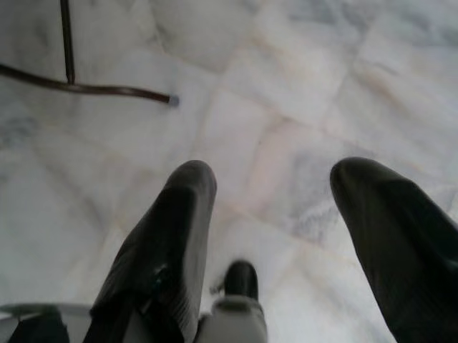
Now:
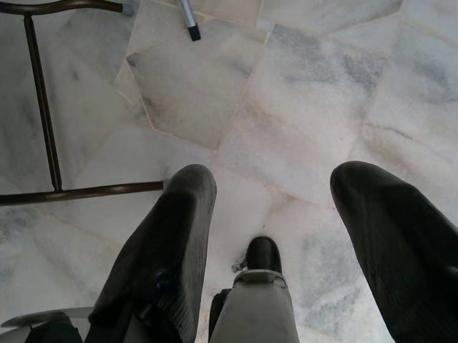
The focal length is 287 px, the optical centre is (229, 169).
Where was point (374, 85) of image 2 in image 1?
[367, 27]
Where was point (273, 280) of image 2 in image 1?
moved
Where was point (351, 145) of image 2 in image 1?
[343, 77]
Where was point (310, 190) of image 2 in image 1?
[304, 113]
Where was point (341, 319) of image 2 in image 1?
[325, 229]
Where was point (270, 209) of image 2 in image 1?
[266, 129]
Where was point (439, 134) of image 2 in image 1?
[421, 72]
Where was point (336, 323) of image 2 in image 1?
[321, 232]
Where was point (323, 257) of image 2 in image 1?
[313, 173]
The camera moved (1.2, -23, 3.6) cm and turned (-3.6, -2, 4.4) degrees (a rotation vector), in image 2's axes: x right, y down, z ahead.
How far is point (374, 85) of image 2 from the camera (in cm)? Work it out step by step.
In image 1: (367, 27)
Lens distortion: small
Without the rotation = (367, 27) rotated by (3.6, 2, -4.4) degrees = (372, -10)
Disparity in y = -10 − 85 = -95 px
Pixels from centre = -10 − 169 = -179 px
Depth = (focal length × move down − pixels from centre × move ahead) ÷ disparity = (287 × (-23) − (-179) × 3.6) ÷ (-95) = (-6601 − (-644.4)) ÷ (-95) = -5956.6 ÷ (-95) = 62.7 cm
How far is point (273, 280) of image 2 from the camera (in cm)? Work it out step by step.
In image 1: it moved, so can't triangulate
Depth ≈ 34.0 cm
